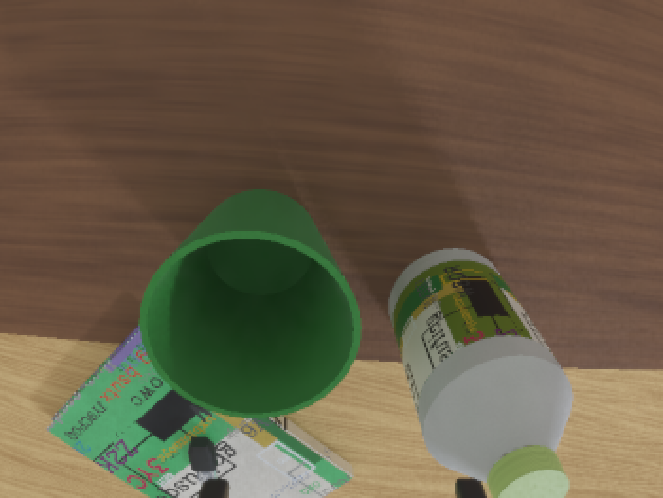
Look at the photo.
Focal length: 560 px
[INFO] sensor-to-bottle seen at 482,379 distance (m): 0.21
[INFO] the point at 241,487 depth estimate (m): 0.36
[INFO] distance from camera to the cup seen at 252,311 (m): 0.29
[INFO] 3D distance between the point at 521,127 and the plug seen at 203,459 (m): 0.27
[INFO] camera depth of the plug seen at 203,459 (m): 0.33
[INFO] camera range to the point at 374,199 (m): 0.29
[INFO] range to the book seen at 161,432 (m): 0.33
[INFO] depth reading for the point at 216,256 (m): 0.29
